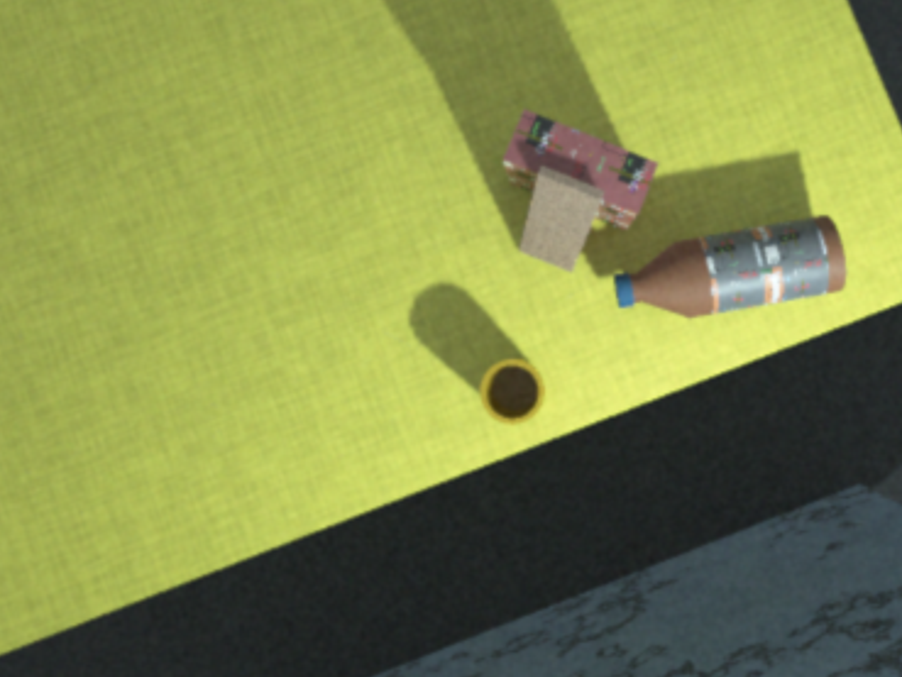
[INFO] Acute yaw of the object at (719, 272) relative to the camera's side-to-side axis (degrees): 10
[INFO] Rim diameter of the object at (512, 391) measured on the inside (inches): 1.7
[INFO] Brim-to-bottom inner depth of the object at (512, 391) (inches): 2.6
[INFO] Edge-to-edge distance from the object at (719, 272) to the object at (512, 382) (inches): 3.5
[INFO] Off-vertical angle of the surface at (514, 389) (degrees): 90
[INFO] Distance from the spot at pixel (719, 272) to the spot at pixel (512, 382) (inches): 8.3
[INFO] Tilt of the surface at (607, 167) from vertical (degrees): 90
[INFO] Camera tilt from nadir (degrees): 6
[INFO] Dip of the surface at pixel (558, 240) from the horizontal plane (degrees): 70
